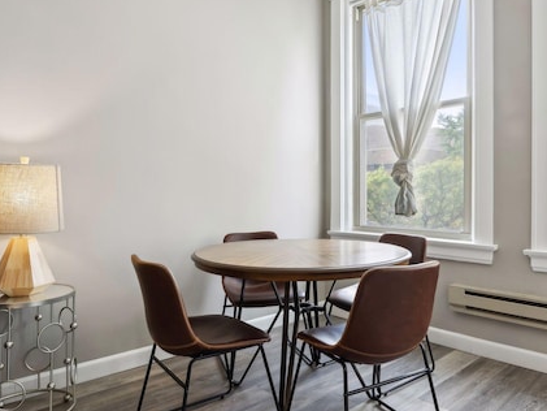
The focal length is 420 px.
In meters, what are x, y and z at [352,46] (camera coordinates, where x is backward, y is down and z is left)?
(-3.78, -1.45, -0.73)

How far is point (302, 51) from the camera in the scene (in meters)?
3.71

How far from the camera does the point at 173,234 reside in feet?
9.62

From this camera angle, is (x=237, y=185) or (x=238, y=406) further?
(x=237, y=185)

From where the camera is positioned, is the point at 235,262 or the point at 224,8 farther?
the point at 224,8

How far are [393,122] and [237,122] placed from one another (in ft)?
4.09

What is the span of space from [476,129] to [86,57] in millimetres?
2518

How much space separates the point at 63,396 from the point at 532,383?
8.60ft

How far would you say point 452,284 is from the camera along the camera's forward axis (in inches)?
116

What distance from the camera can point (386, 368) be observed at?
8.56ft

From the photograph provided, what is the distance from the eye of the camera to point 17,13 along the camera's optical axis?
2.34 metres

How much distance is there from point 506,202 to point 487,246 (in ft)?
1.03

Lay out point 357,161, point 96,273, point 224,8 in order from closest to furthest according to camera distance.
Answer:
point 96,273, point 224,8, point 357,161

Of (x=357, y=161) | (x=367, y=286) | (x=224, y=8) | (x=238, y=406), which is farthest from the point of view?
(x=357, y=161)

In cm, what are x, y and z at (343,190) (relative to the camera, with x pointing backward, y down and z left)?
(-381, -14, -65)

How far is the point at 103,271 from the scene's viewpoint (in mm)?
2651

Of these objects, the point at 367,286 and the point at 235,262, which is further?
the point at 235,262

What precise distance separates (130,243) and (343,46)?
249cm

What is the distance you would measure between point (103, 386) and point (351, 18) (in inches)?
135

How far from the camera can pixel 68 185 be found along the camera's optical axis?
99.6 inches

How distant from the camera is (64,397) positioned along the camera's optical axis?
2380 millimetres

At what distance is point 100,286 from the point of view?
2.65 meters

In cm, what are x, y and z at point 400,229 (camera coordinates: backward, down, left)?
(-344, 20, -106)
